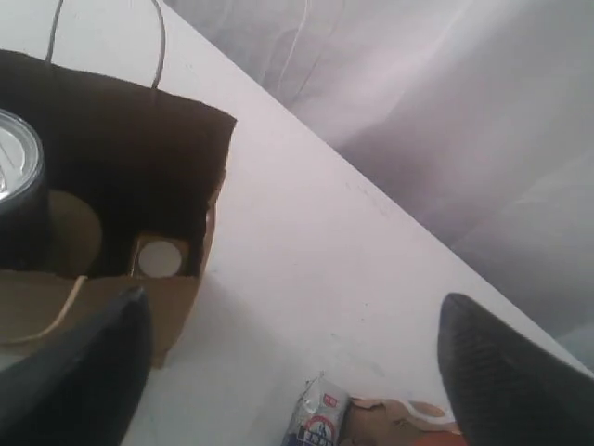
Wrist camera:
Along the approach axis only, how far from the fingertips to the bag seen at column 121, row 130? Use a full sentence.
Moving straight along its axis, the tool tip reaches the level of the bag seen at column 121, row 130 after 27.6 cm.
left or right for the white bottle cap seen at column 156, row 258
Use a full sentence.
To reach the white bottle cap seen at column 156, row 258, the hand has to go left.
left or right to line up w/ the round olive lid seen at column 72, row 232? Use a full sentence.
For alignment with the round olive lid seen at column 72, row 232, the direction of travel is left.
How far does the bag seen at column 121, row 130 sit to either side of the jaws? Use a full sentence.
For the fingers to line up with the bag seen at column 121, row 130, the hand should shift 14.0 cm to the left.
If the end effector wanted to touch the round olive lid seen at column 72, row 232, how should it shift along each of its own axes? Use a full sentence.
Move the gripper 17.8 cm to the left, 8.1 cm down and 24.3 cm forward.
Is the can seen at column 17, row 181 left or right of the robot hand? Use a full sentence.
The lateral correction needed for the can seen at column 17, row 181 is to the left.
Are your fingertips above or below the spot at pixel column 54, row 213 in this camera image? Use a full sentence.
In the camera image, the fingertips are below the spot at pixel column 54, row 213.
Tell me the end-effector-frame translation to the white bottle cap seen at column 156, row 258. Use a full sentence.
Move the gripper 15.1 cm to the left, 16.4 cm down and 35.7 cm forward.
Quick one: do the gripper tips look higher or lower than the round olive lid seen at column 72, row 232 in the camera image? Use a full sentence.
The gripper tips are lower in the camera image.
